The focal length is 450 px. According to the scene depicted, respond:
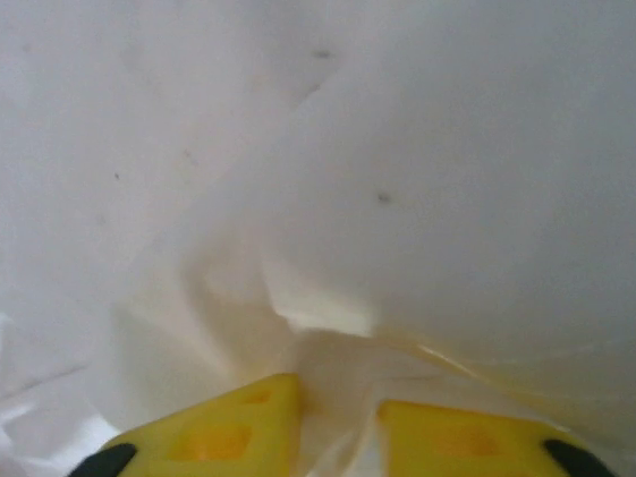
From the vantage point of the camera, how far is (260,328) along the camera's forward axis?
11.1 cm

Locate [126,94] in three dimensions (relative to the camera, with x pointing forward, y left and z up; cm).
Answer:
(11.2, 4.8, 3.6)

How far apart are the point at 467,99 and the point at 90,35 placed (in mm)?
94

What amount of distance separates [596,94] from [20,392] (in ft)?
0.954

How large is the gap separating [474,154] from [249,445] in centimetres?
5.8

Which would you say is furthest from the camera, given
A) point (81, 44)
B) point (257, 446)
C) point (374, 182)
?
point (81, 44)

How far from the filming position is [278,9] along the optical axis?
82 millimetres

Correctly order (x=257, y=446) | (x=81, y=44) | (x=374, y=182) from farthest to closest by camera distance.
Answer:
(x=81, y=44) > (x=374, y=182) > (x=257, y=446)

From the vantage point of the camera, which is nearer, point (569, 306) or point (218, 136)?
point (569, 306)

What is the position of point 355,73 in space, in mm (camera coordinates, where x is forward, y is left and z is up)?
(80, -7, 30)

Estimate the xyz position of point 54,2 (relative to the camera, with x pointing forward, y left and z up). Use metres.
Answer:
(0.112, 0.066, 0.060)

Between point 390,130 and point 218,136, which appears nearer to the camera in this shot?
point 390,130

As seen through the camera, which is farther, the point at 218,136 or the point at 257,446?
the point at 218,136

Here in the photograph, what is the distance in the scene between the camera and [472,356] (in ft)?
0.298

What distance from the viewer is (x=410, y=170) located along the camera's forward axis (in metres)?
0.082

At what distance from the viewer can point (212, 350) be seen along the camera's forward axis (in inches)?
4.90

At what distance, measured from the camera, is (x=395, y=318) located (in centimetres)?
9.3

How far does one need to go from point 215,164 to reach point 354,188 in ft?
0.120

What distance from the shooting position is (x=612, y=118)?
0.063m

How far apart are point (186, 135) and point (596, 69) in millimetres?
85

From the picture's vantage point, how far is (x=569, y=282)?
0.076m

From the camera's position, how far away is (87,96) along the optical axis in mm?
121

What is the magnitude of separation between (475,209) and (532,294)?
19mm
